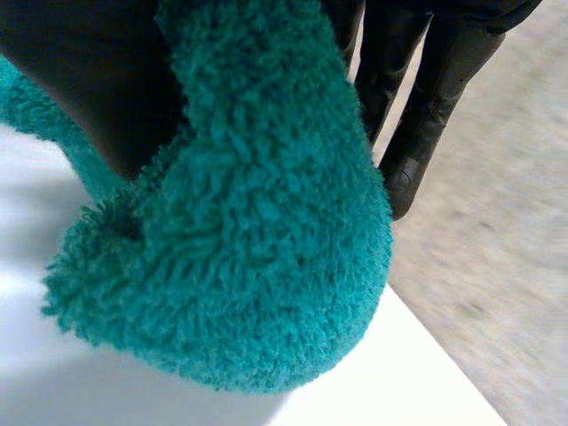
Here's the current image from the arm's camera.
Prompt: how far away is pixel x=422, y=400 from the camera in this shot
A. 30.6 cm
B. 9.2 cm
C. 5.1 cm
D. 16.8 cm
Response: A

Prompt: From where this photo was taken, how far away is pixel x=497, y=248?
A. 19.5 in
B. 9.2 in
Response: A

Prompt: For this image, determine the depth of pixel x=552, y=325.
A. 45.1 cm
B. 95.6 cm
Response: A

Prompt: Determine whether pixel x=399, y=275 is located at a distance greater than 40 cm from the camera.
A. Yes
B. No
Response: A

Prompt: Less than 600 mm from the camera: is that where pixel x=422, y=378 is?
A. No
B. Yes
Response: B

